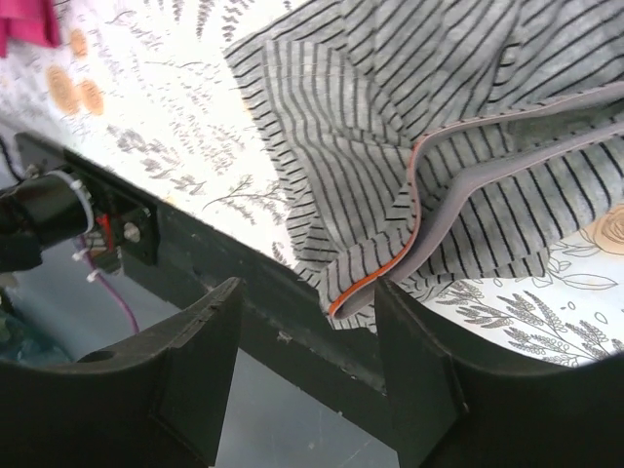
[request] Relative to the camera, is the fabric at column 29, row 19 closer or farther than the striped cloth at column 345, row 80?
[reply] farther
[request] The striped cloth at column 345, row 80 is where the fabric at column 29, row 19 has to end up. Which way does it move, left or right?
[reply] right
